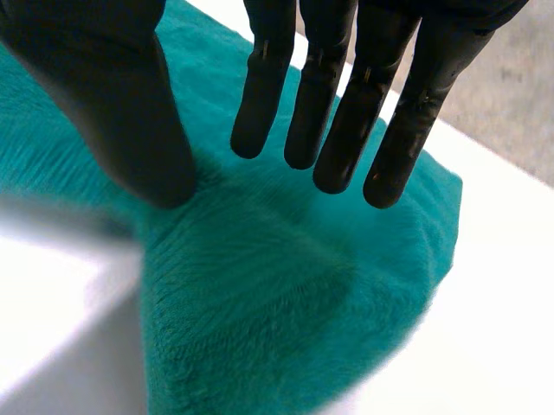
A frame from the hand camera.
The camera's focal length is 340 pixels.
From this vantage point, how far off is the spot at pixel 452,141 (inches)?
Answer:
21.4 in
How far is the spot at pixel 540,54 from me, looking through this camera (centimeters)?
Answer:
49.5 cm
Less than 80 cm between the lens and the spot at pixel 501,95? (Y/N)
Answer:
Y
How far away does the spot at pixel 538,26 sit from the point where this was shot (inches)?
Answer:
19.0 in
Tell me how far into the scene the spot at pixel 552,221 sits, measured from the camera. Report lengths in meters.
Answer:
0.454 m
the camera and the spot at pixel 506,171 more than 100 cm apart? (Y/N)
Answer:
N
